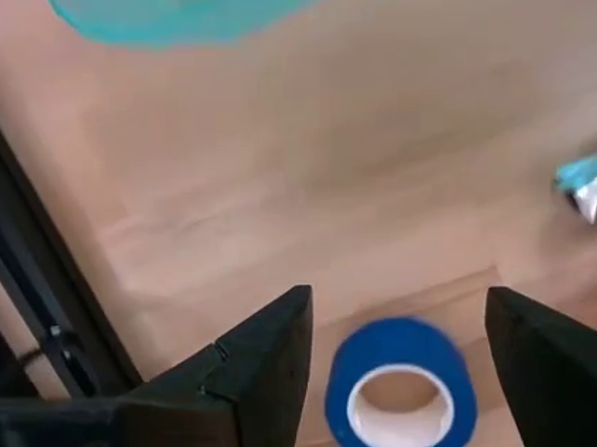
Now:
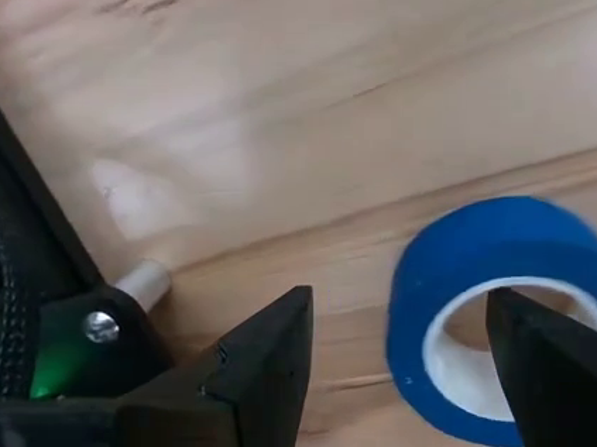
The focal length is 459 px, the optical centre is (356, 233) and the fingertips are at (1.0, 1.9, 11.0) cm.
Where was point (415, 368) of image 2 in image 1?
[344, 423]
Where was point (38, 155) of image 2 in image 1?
[109, 312]
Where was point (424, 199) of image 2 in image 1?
[344, 322]
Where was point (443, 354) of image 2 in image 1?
[363, 415]
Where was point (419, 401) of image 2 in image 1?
out of view
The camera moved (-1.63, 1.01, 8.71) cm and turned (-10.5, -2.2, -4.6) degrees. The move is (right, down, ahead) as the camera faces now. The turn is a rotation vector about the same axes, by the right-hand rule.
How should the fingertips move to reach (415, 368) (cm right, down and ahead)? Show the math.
Same point in image 1: (344, 423)
Lens distortion: small
Corrected for the turn = (344, 423) rotated by (10.5, 2.2, 4.6) degrees = (351, 330)
Parallax in x = 351 − 415 = -64 px
Pixels from centre = 351 − 356 = -5 px
Depth = (focal length × move right − pixels from centre × move ahead) / parallax = (459 × (-1.63) − (-5) × 8.71) / (-64) = (-748.17 − (-43.55)) / (-64) = -704.62 / (-64) = 11.0 cm
Right of the camera = (x − centre x) × depth / focal length = (415 − 356) × 11.0 / 459 = 1.4 cm
Down from the camera = (y − centre y) × depth / focal length = (368 − 233) × 11.0 / 459 = 3.2 cm
Offset = (right, down, depth) − fingertips = (1.4, 3.2, 11.0) − (1.0, 1.9, 11.0) = (0.4, 1.3, 0.0) cm
Between the fingers? maybe
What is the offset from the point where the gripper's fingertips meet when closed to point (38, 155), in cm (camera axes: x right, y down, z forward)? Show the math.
Same point in image 1: (109, 312)
Lens distortion: small
Corrected for the turn = (109, 312) rotated by (10.5, 2.2, 4.6) degrees = (132, 208)
Parallax in x = 132 − 38 = 94 px
Pixels from centre = 132 − 356 = -224 px
Depth = (focal length × move right − pixels from centre × move ahead) / parallax = (459 × (-1.63) − (-224) × 8.71) / 94 = (-748.17 − (-1951.04)) / 94 = 1202.87 / 94 = 12.8 cm
Right of the camera = (x − centre x) × depth / focal length = (38 − 356) × 12.8 / 459 = -8.9 cm
Down from the camera = (y − centre y) × depth / focal length = (155 − 233) × 12.8 / 459 = -2.2 cm
Offset = (right, down, depth) − fingertips = (-8.9, -2.2, 12.8) − (1.0, 1.9, 11.0) = (-9.9, -4.1, 1.8) cm
Between the fingers? no
